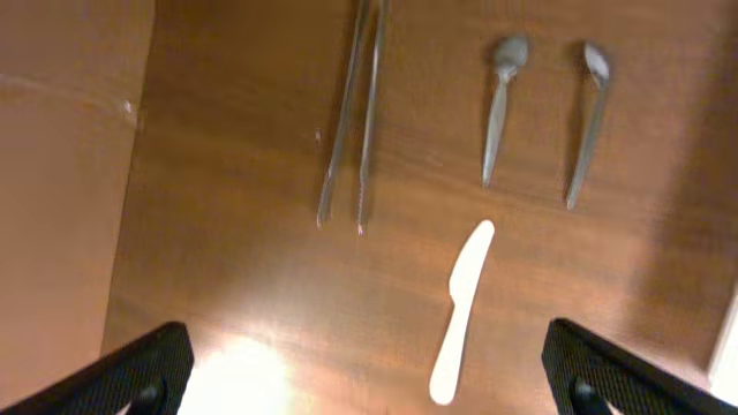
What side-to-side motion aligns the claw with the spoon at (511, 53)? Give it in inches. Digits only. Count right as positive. 4.9
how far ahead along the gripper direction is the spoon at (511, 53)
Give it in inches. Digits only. 11.1
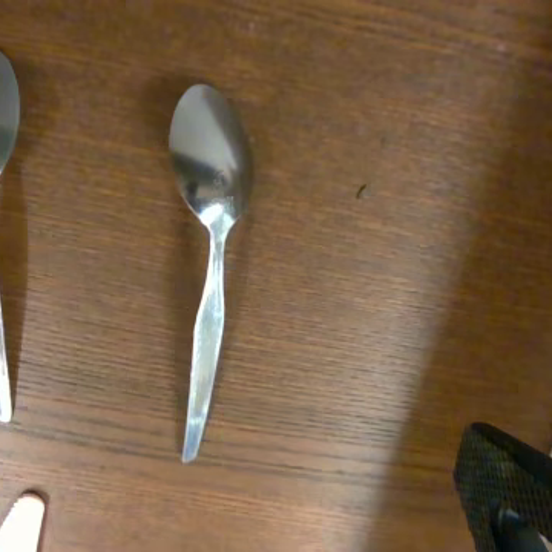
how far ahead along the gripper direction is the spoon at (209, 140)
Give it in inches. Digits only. 3.1
